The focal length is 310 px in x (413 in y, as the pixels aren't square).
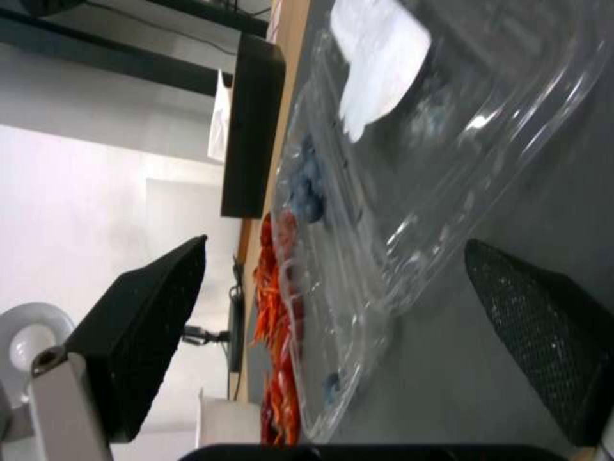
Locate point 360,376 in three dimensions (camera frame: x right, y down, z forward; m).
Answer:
(0.035, 0.072, 0.202)

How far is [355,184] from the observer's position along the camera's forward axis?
0.744ft

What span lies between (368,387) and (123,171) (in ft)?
2.095

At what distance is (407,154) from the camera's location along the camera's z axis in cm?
17.0

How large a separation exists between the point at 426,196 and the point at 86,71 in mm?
855

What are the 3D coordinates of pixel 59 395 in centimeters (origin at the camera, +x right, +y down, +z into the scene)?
(-5.0, 2.5, 6.2)

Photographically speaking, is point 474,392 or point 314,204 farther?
point 314,204

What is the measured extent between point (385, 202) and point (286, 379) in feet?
0.606

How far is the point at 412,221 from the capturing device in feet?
0.531

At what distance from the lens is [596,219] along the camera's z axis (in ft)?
0.281

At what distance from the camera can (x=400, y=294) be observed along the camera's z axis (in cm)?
16.8

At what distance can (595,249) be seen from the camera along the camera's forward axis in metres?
0.085

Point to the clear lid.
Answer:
(448, 167)

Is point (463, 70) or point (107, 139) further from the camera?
point (107, 139)

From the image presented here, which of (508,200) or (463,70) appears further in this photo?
(463,70)

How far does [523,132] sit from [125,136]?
0.714 m

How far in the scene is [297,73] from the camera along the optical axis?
41.4 centimetres

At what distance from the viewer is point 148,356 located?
0.083 m
